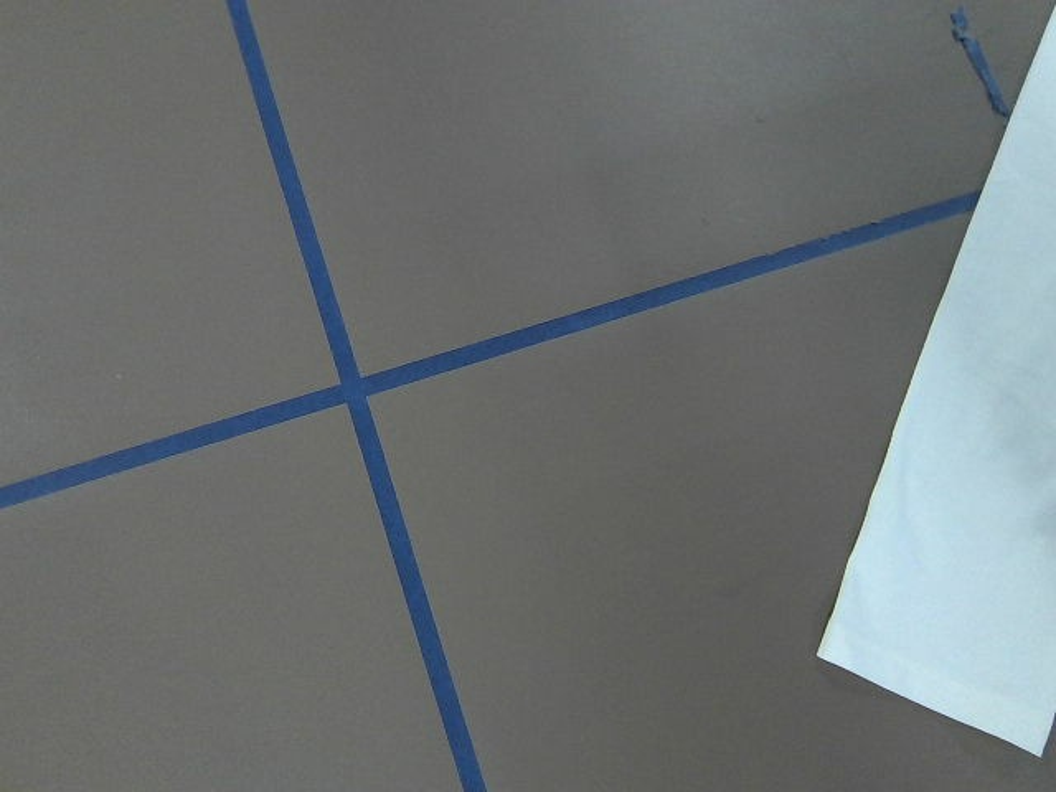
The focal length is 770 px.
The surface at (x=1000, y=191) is 0 centimeters above the table.
